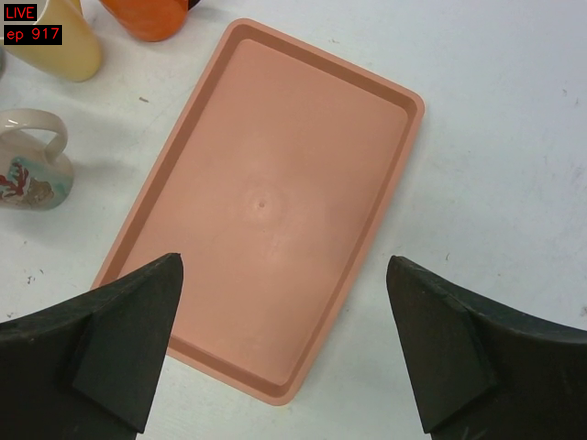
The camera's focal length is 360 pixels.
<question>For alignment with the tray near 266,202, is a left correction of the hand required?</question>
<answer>Yes</answer>
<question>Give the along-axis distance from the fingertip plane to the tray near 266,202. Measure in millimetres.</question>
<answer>175 mm</answer>
